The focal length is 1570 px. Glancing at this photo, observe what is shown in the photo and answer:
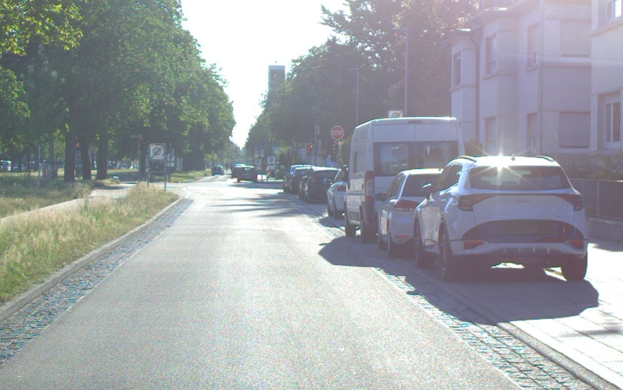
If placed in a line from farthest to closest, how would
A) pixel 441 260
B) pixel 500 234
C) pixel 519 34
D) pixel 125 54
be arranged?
pixel 125 54 → pixel 519 34 → pixel 441 260 → pixel 500 234

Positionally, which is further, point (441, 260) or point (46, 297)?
point (441, 260)

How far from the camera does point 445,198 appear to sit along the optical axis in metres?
22.3

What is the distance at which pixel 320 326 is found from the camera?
583 inches

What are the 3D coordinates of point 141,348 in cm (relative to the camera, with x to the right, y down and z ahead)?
(-140, 126, 1296)

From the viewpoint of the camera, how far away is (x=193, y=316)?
1551 centimetres

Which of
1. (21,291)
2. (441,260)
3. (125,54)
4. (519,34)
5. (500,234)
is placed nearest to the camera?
(21,291)

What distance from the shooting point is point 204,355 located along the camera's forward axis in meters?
12.6

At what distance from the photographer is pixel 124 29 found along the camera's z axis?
7159 centimetres

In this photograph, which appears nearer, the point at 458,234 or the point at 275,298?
the point at 275,298

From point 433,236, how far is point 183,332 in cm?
928

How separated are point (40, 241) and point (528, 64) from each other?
36.5 meters

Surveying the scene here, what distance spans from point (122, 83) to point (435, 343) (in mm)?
57850

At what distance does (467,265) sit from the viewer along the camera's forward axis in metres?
20.4

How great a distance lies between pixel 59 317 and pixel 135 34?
2253 inches

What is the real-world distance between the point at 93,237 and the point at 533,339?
13.7 m

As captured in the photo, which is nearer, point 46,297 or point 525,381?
point 525,381

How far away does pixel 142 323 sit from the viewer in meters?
15.0

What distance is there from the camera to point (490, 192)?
20105mm

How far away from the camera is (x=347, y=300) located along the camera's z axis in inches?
696

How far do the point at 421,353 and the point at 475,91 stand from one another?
54489 millimetres

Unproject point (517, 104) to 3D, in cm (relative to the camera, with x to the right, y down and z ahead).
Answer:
(748, -325, 5726)

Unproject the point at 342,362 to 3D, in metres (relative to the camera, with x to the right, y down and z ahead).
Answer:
(0.24, 1.29, 12.23)
